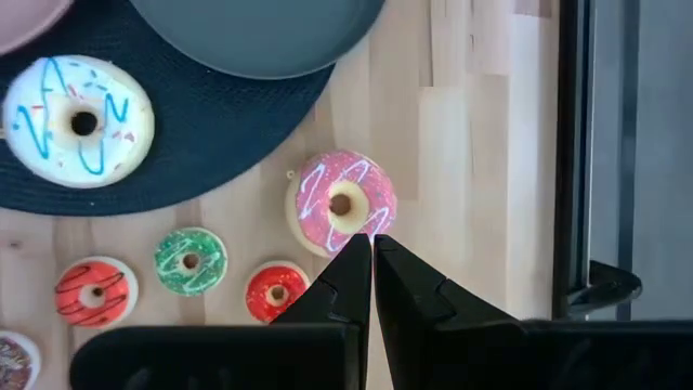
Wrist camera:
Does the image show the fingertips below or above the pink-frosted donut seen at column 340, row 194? Below.
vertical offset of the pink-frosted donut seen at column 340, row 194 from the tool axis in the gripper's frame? Down 4.0 cm.
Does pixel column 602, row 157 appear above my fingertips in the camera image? Yes.
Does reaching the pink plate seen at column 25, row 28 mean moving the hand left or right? Left.
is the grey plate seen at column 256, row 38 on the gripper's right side No.
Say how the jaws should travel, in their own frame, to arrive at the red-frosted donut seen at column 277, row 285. Left 6.1 cm; down 10.1 cm; forward 12.8 cm.
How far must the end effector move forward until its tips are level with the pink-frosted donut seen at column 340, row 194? ~16.1 cm.
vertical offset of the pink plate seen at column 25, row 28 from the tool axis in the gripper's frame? Up 7.7 cm.
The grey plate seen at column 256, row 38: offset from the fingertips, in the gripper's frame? Left 7.7 cm; up 7.3 cm; forward 18.9 cm.
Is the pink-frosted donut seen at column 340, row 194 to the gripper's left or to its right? Left.
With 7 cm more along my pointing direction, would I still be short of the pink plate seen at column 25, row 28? Yes.
